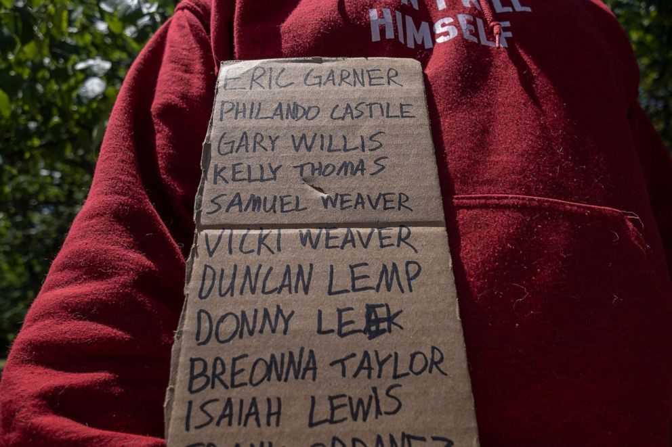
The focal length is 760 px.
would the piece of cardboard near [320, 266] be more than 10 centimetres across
yes
